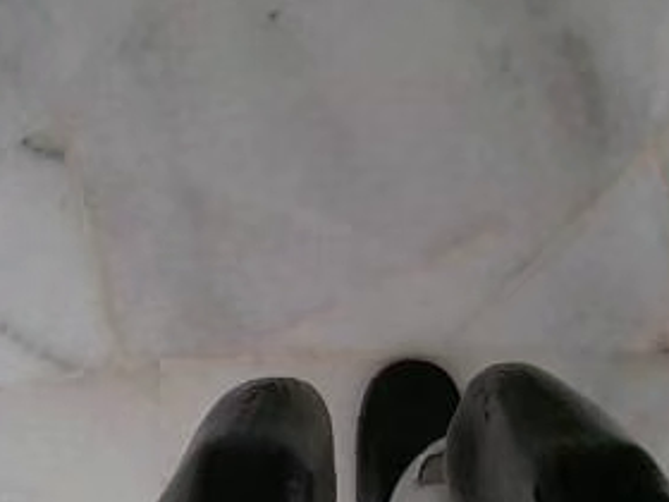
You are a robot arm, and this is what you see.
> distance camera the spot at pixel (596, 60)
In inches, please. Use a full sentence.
The camera sees the spot at pixel (596, 60) at a depth of 26.4in.
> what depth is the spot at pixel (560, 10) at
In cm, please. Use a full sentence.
The depth of the spot at pixel (560, 10) is 67.5cm.
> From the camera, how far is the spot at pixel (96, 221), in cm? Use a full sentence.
The distance between the lens and the spot at pixel (96, 221) is 66.6cm.
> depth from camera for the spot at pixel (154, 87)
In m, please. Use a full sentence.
The spot at pixel (154, 87) has a depth from the camera of 0.676m.
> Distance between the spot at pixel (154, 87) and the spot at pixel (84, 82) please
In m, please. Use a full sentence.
The spot at pixel (154, 87) and the spot at pixel (84, 82) sit about 0.049m from each other.
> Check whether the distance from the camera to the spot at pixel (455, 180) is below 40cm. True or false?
false
